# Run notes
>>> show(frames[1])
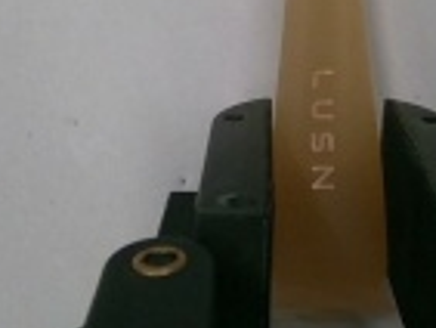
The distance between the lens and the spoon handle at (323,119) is 0.083 meters.
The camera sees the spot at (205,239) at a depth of 0.071 meters.
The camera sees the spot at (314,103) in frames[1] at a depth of 0.084 meters.
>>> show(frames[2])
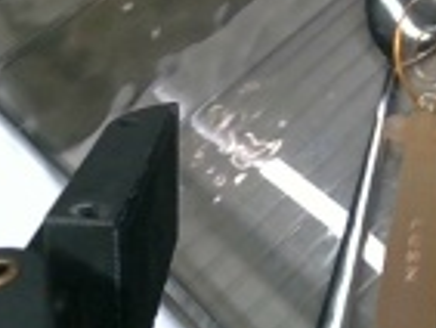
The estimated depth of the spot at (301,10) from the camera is 0.267 meters.
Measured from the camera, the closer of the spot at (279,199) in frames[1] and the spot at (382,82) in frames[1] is the spot at (279,199) in frames[1].
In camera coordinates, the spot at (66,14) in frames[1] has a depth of 0.123 meters.
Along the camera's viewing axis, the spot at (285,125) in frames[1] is 0.085 meters out.
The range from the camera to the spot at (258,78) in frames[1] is 0.118 meters.
